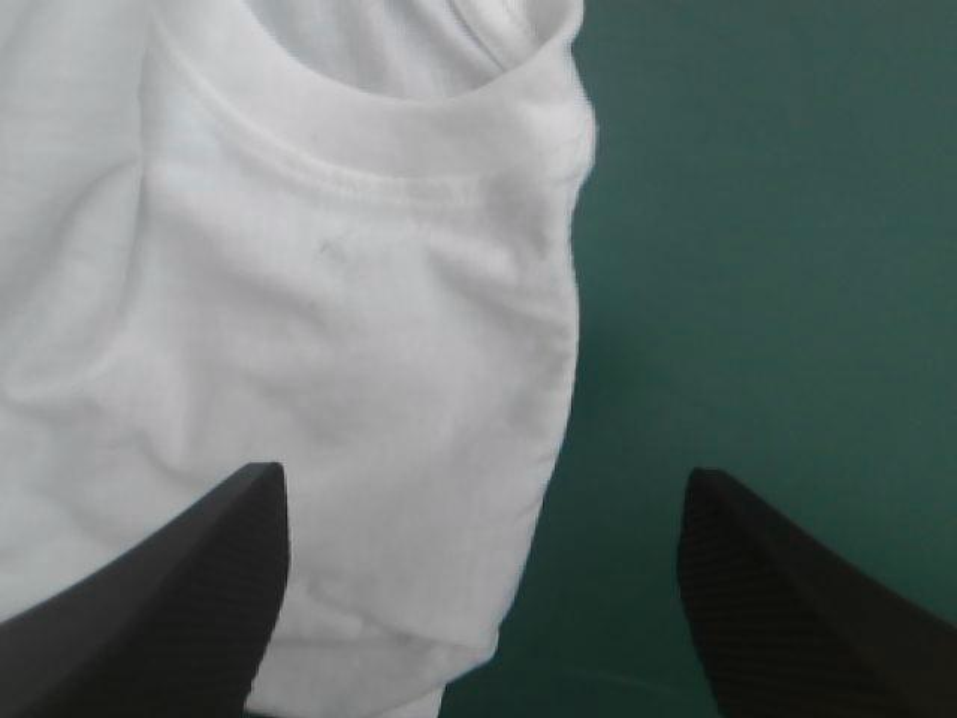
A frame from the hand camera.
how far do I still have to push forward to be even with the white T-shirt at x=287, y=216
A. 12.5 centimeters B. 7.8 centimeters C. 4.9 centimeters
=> B
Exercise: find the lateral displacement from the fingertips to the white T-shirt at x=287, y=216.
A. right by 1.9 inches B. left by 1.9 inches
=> B
